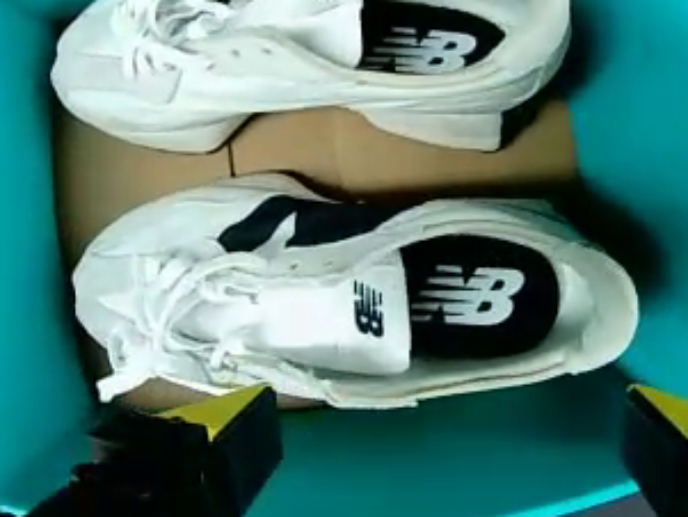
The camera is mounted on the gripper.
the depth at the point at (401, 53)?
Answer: It's 218 millimeters away.
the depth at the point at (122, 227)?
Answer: It's 249 millimeters away.
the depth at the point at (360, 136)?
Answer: It's 275 millimeters away.
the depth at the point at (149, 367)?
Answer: It's 205 millimeters away.
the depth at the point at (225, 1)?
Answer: It's 190 millimeters away.
